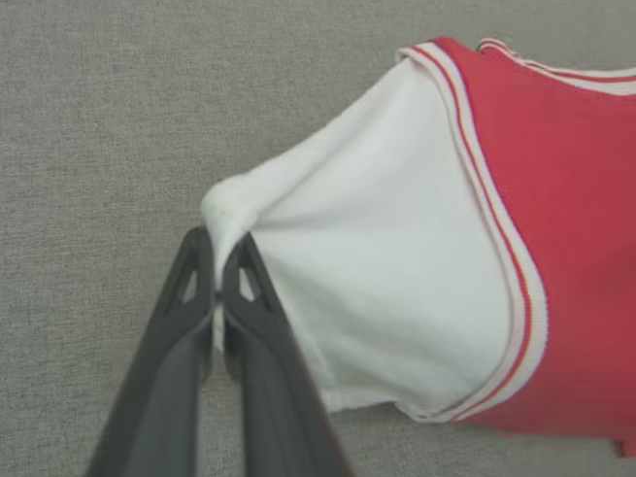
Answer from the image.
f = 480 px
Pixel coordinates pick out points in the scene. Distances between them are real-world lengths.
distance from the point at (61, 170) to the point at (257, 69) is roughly 12.6 cm
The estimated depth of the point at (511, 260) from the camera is 17.2 cm.
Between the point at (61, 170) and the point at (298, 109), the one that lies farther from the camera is the point at (298, 109).
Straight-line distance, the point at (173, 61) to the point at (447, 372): 20.5 cm.
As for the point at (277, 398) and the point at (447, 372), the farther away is the point at (447, 372).
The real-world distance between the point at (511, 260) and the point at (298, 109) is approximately 14.2 cm.
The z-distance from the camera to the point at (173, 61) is 25.2 cm.
